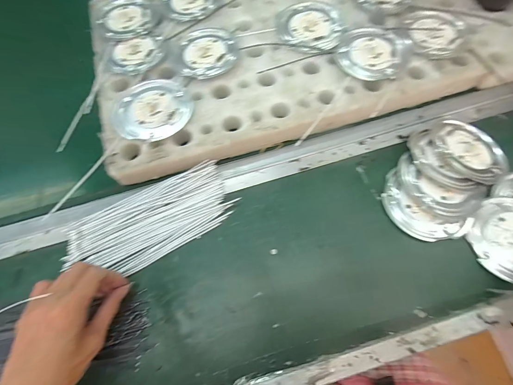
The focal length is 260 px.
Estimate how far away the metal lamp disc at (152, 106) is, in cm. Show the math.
Edges: (112, 109), (194, 109)
Real span ≈ 11.3 cm
Span in the image = 194 - 112 = 82 px
Depth = focal length · real span / span in the image = 260 · 11.3 / 82 = 35.8 cm
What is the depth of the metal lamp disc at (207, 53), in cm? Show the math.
Edges: (175, 54), (238, 54)
Real span ≈ 9.6 cm
Span in the image = 238 - 175 = 63 px
Depth = focal length · real span / span in the image = 260 · 9.6 / 63 = 39.6 cm
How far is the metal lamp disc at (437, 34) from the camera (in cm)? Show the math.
Edges: (402, 25), (466, 25)
Real span ≈ 9.8 cm
Span in the image = 466 - 402 = 64 px
Depth = focal length · real span / span in the image = 260 · 9.8 / 64 = 39.8 cm
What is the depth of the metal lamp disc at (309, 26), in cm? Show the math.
Edges: (275, 26), (344, 26)
Real span ≈ 11.0 cm
Span in the image = 344 - 275 = 69 px
Depth = focal length · real span / span in the image = 260 · 11.0 / 69 = 41.4 cm
